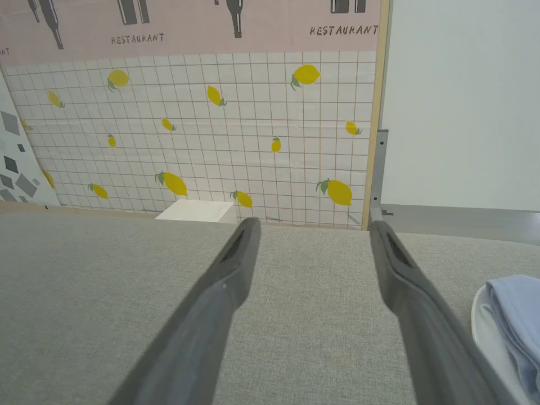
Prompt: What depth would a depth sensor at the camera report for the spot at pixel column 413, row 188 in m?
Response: 0.980

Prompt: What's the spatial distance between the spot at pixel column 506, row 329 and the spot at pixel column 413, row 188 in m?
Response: 0.859

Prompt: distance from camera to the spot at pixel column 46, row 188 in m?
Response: 1.262

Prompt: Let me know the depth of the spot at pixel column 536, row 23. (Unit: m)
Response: 0.659

